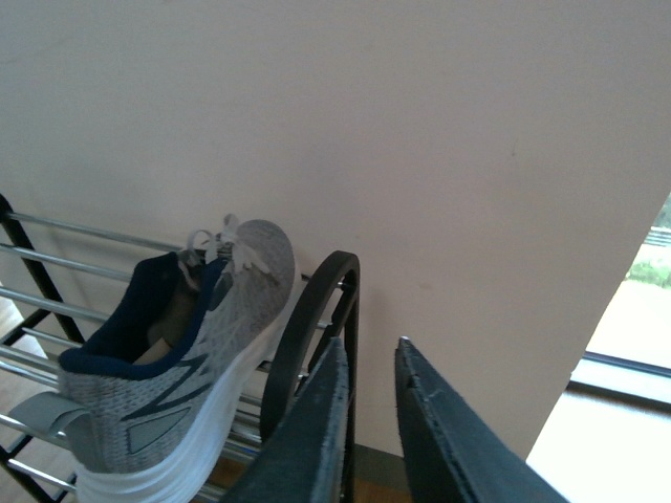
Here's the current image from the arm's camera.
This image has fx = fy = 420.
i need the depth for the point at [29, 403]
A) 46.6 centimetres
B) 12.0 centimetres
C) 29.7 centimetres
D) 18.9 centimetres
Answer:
D)
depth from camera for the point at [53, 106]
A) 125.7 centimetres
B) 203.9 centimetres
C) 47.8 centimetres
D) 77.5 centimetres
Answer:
C)
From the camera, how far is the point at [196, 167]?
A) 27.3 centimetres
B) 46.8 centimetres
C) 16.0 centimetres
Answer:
B)
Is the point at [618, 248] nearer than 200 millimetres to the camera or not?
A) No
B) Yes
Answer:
A)
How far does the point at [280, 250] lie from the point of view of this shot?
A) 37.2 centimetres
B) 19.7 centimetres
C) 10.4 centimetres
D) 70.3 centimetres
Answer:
A)
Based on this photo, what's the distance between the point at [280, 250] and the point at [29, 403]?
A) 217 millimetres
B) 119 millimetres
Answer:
A)
